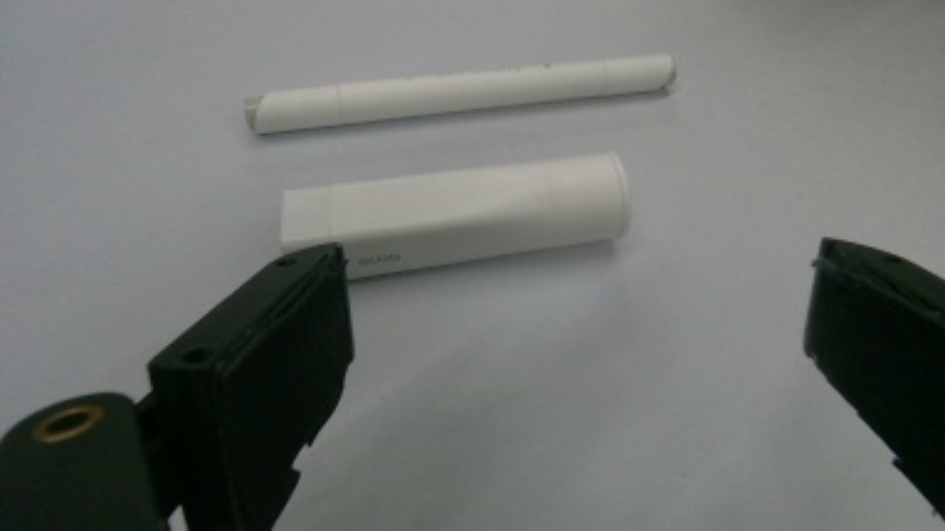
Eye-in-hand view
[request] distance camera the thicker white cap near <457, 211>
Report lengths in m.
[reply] 0.132
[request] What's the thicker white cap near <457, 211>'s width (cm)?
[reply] 2.3
